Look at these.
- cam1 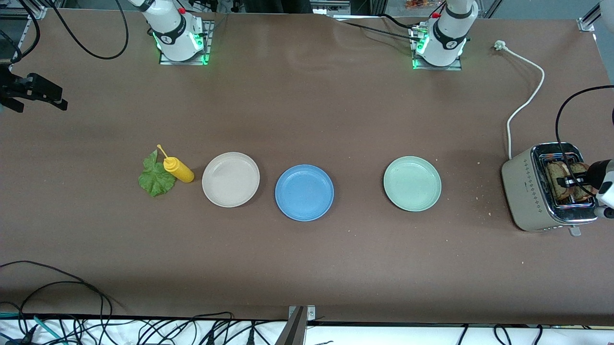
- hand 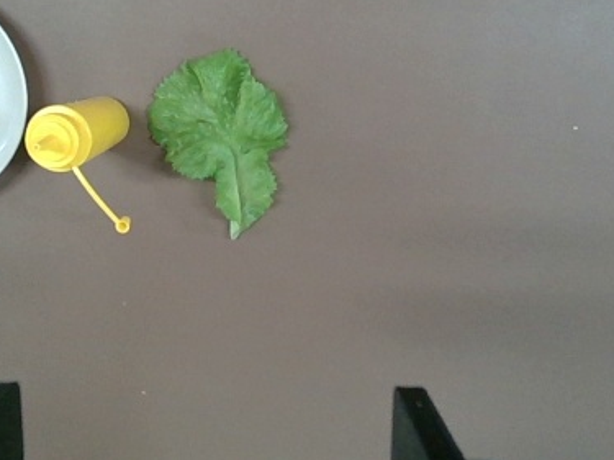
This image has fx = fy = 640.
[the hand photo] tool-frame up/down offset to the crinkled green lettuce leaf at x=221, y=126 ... 5.2 cm up
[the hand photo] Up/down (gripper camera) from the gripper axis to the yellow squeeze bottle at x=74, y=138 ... up
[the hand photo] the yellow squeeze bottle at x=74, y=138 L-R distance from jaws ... 11.1 cm left
